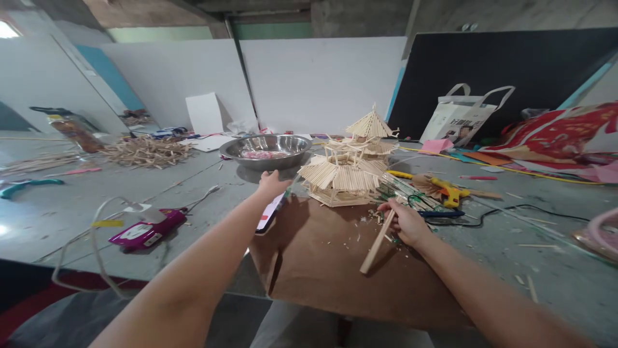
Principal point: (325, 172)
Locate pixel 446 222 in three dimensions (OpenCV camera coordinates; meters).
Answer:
(0.291, 0.158, 0.368)

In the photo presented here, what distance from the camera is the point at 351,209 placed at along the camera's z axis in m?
0.40

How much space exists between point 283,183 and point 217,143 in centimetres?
71.8

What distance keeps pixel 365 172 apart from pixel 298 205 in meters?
0.21

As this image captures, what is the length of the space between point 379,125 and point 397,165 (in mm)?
260

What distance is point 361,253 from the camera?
0.29 meters

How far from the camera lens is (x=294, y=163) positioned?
0.60 meters

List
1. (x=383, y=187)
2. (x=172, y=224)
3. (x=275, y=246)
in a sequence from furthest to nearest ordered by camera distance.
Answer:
(x=383, y=187)
(x=172, y=224)
(x=275, y=246)

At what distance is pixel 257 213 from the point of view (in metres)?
0.27

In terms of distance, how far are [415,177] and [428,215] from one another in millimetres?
206

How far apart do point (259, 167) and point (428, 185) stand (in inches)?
22.79

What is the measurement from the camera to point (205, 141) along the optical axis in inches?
33.17

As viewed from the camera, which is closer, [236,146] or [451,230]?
[451,230]

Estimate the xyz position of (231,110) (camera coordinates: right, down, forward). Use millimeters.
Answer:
(-579, -510, 946)

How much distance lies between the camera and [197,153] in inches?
28.51

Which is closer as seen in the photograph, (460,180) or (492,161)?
(460,180)

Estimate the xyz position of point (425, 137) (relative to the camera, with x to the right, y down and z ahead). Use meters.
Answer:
(0.564, -0.260, 0.856)

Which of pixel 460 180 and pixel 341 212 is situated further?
pixel 460 180

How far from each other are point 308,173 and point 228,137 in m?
0.80

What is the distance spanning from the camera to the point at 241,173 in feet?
1.89

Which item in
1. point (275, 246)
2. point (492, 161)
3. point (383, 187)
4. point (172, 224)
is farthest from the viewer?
point (492, 161)

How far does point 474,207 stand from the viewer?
0.41 metres

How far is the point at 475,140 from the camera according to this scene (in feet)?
3.05
